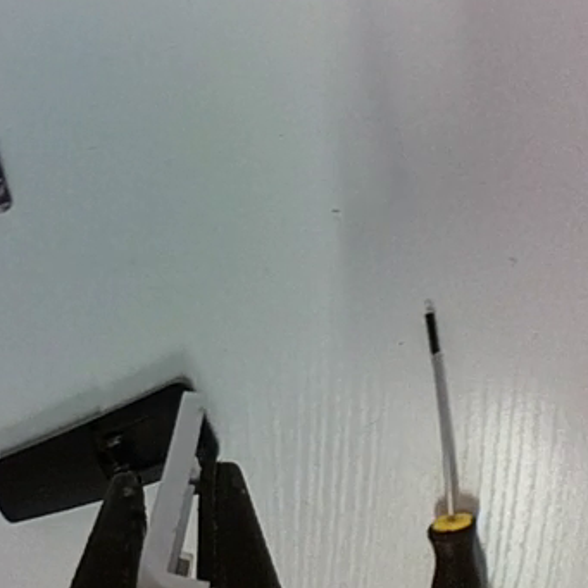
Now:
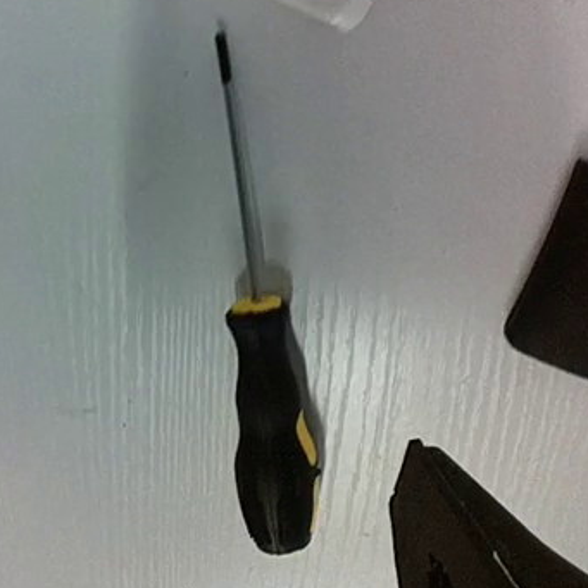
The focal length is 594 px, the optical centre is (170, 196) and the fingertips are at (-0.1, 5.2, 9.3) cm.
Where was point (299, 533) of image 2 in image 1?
out of view
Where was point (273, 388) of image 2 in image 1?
[461, 585]
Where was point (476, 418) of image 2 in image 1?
out of view
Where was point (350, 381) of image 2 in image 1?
[521, 574]
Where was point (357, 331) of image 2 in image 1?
[529, 537]
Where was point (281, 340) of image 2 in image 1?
[470, 548]
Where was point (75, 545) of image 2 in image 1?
out of view
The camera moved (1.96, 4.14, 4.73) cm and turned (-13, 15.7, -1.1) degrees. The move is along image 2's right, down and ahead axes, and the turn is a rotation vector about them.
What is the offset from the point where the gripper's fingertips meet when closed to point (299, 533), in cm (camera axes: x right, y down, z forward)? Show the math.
Match in image 1: out of view, so can't triangulate
Depth ≈ 15.9 cm
Right of the camera ≈ 3.9 cm
Down from the camera ≈ 10.3 cm
Offset = (right, down, depth) - fingertips = (3.9, 10.3, 15.9) - (-0.1, 5.2, 9.3) = (4.0, 5.1, 6.6) cm
Would closing now pinch that exact spot? no
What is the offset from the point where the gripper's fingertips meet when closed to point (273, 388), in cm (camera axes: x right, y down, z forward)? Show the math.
Match in image 1: (461, 585)
Lens distortion: too large to triangulate
Depth ≈ 16.0 cm
Right of the camera ≈ 2.9 cm
Down from the camera ≈ 5.4 cm
Offset = (right, down, depth) - fingertips = (2.9, 5.4, 16.0) - (-0.1, 5.2, 9.3) = (3.0, 0.2, 6.7) cm
Would closing now pinch that exact spot? no
